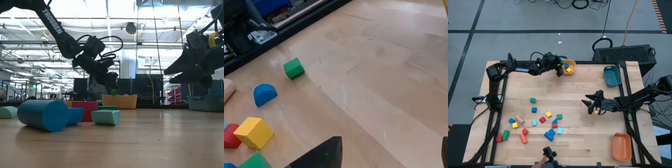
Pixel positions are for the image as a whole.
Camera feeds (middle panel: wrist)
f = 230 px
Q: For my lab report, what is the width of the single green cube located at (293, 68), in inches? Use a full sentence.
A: Width-wise, the single green cube located at (293, 68) comes in at 1.2 inches.
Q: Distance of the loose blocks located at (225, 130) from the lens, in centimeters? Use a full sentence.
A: From the viewpoint of this photo, the loose blocks located at (225, 130) is 32.9 centimeters away.
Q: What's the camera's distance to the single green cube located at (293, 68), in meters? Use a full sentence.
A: Relative to the camera, the single green cube located at (293, 68) sits at a depth of 0.406 meters.
